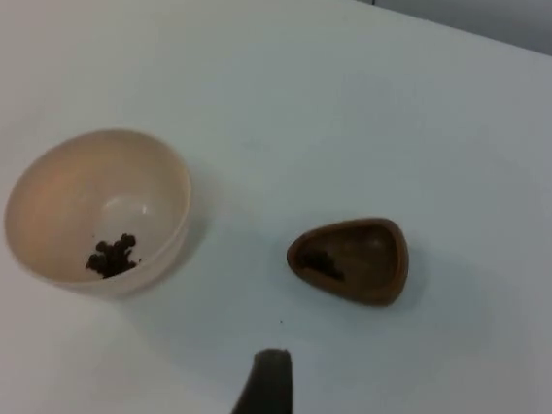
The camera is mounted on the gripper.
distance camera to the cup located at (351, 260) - 48.2 cm
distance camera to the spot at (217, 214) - 52.5 cm
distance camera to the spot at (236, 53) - 64.0 cm
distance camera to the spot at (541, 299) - 45.9 cm
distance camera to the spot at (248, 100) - 60.1 cm
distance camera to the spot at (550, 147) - 54.2 cm
